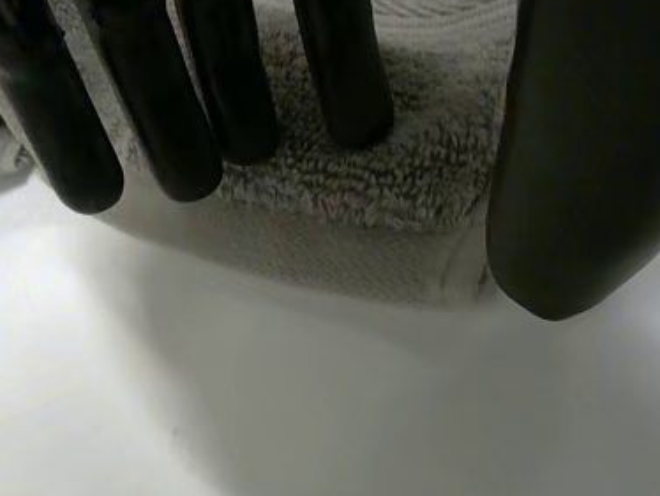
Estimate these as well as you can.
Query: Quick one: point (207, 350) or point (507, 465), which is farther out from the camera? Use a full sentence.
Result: Of the two, point (507, 465) and point (207, 350), the farther is point (207, 350).
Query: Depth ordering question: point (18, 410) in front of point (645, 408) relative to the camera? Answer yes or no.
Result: No.
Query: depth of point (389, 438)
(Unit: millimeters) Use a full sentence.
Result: In this image, the depth of point (389, 438) is roughly 125mm.
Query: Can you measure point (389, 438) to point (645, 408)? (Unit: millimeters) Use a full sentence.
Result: Point (645, 408) lies at a distance from point (389, 438) of about 43mm.
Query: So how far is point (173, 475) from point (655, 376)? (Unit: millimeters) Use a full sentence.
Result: Between point (173, 475) and point (655, 376), the distance is 90mm.
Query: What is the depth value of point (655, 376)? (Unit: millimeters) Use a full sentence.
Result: Seen from the camera, point (655, 376) lies at a depth of 118mm.
